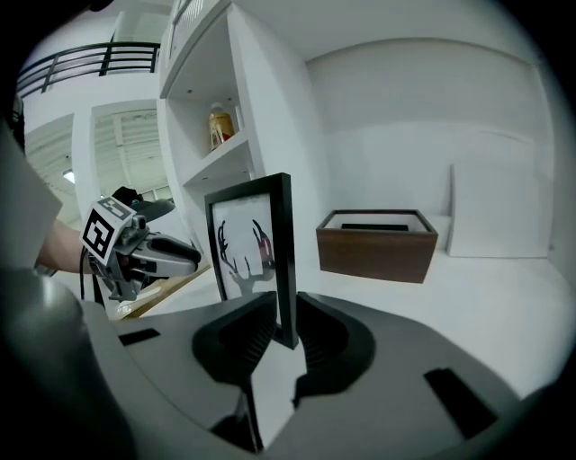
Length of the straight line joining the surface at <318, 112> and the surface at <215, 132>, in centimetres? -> 24.9 cm
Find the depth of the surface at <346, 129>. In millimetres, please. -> 268 mm
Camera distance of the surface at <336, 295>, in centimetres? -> 21.1 cm
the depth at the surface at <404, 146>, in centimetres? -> 21.5 cm
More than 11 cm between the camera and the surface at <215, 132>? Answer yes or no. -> yes
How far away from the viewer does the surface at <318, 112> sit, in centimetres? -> 25.4 cm
